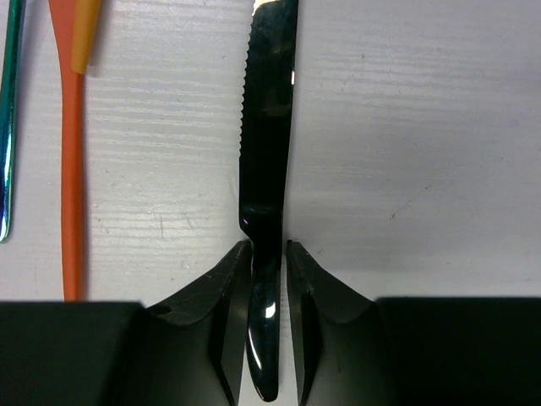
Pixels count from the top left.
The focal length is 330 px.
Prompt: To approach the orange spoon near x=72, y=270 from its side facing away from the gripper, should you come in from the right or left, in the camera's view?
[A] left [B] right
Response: [A]

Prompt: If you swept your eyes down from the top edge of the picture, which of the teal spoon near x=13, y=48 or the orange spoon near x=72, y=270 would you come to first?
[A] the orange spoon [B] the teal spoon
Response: [B]

